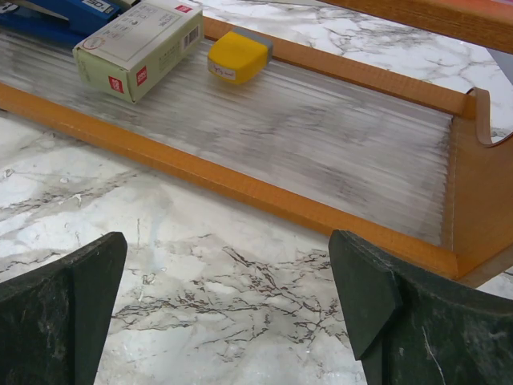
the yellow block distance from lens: 297 mm
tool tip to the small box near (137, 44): 199 mm
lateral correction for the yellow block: right 5 mm
